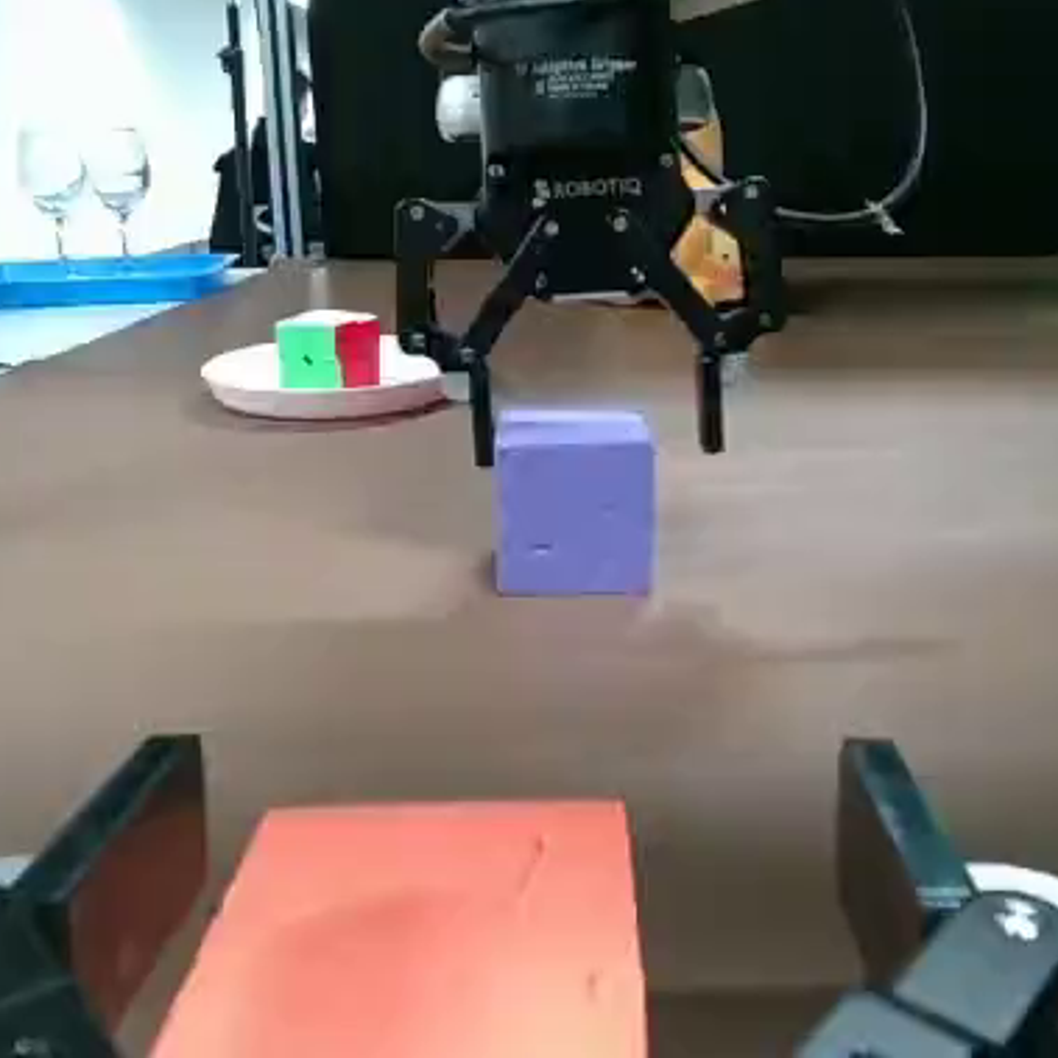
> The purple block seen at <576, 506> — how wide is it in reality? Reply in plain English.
Edge to edge, the purple block seen at <576, 506> spans 2.4 inches.
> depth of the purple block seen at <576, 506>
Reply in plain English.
The image puts the purple block seen at <576, 506> at a depth of 16.1 inches.
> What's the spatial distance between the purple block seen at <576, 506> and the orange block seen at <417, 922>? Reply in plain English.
The purple block seen at <576, 506> and the orange block seen at <417, 922> sit about 10.1 inches from each other.
